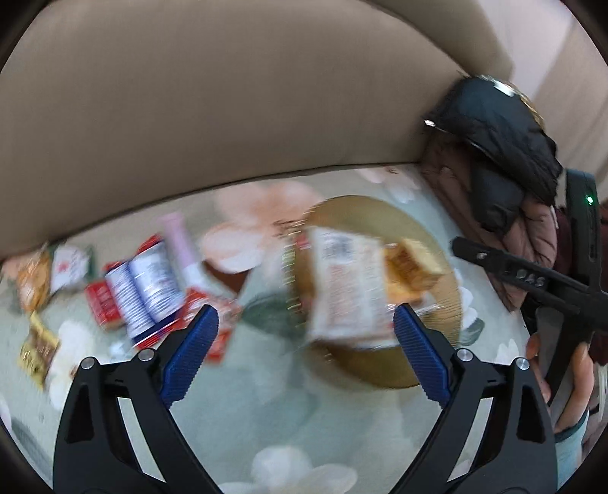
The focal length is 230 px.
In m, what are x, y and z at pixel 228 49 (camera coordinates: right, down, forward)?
(-0.084, -0.218, 0.183)

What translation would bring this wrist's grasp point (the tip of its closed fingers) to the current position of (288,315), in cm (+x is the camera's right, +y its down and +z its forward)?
(-1.8, 5.1, 14.9)

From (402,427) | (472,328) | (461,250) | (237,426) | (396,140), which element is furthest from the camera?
(396,140)

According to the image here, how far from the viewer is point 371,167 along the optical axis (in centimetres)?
50.9

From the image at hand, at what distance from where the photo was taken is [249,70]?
0.216 meters

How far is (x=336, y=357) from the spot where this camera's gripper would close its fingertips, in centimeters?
9.9

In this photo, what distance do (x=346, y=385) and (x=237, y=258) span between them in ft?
0.710

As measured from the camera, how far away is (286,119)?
11.78 inches

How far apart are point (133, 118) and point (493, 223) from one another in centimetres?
62.3

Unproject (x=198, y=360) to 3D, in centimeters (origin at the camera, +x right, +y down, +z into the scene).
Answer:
(-4.5, 5.0, 8.5)

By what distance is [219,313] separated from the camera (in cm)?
23.3

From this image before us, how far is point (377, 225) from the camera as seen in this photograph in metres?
0.355

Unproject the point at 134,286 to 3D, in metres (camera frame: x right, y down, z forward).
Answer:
(-0.193, 0.046, 0.214)

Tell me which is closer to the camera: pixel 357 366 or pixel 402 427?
pixel 357 366

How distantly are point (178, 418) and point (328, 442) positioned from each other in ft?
0.564

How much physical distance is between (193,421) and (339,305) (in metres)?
0.205

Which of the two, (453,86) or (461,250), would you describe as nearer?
(461,250)

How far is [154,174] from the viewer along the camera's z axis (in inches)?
9.79

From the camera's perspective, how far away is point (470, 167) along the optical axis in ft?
1.358

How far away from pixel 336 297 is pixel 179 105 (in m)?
0.266

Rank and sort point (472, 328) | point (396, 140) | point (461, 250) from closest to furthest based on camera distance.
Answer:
point (461, 250), point (472, 328), point (396, 140)

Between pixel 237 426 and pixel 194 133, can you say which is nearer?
pixel 237 426

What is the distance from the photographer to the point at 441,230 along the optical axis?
19.05 inches

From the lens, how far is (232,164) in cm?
31.3

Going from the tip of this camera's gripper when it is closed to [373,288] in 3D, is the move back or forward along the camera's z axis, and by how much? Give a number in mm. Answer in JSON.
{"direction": "forward", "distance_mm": 94}

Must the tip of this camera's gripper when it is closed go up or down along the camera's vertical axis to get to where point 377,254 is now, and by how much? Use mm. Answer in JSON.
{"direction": "up", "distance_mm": 25}

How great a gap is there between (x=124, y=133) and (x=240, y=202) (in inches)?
7.75
